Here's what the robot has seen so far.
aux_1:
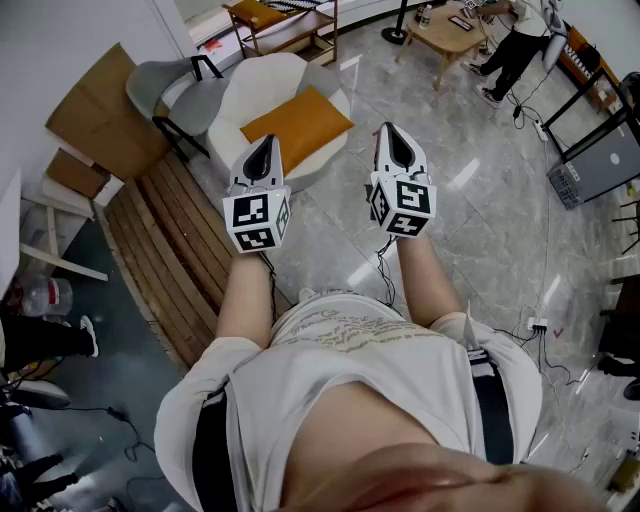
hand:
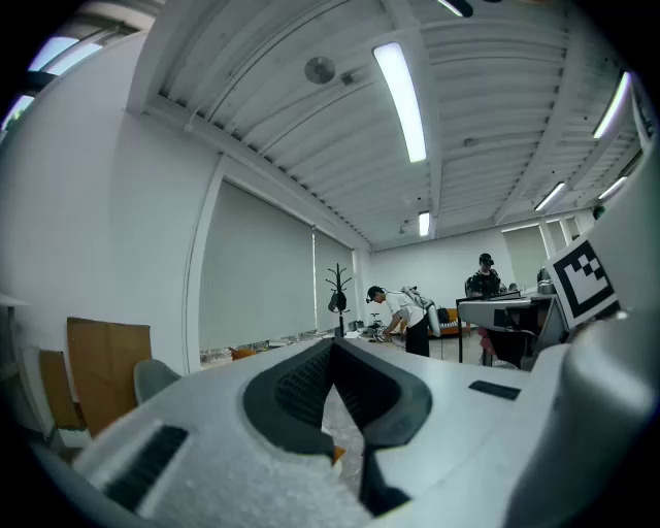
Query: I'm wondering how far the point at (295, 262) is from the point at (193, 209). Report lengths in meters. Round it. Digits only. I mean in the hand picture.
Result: 1.5
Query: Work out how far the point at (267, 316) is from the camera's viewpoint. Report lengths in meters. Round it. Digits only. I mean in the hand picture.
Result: 1.7
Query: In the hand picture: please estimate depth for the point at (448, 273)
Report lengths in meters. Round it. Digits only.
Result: 3.6
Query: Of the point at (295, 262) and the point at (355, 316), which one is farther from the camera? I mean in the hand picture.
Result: point at (355, 316)
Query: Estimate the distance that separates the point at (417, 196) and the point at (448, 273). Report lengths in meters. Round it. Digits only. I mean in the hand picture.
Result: 2.5
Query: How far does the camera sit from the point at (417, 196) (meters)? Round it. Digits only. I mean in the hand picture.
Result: 2.5
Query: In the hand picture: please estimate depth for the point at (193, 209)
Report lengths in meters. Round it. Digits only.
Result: 1.0
